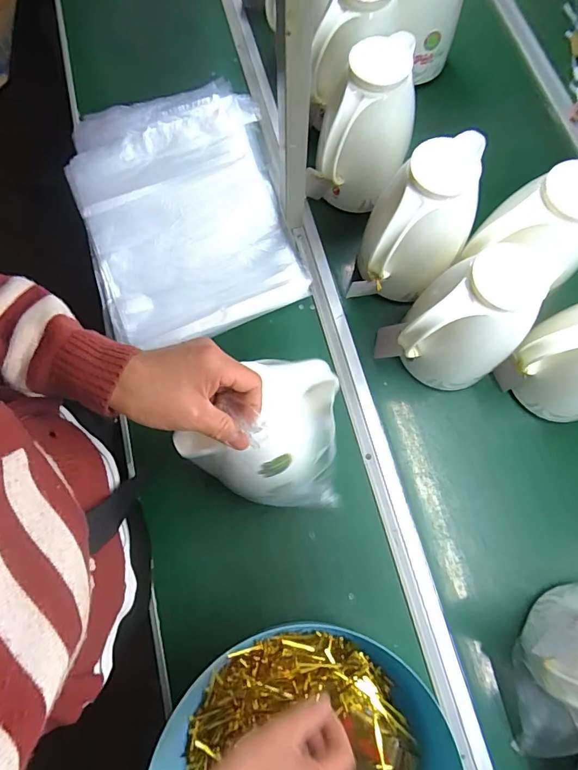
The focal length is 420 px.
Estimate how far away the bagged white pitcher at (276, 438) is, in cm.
50.4
